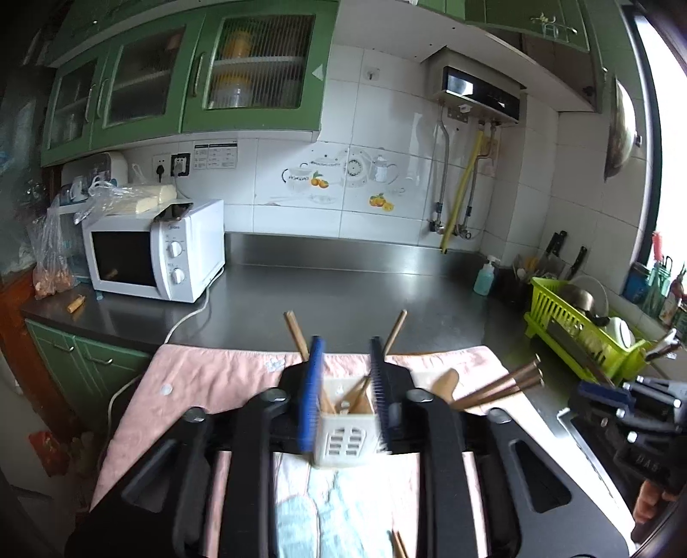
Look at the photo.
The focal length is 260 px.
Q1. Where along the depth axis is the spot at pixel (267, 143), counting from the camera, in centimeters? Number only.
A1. 82.8

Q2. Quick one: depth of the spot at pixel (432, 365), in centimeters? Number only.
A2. 53.9

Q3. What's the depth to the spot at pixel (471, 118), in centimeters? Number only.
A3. 85.9

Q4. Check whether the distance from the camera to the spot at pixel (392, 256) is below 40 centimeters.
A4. No.

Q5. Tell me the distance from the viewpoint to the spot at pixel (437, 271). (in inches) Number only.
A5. 43.7

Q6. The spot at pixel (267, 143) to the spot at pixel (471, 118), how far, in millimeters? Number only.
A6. 816

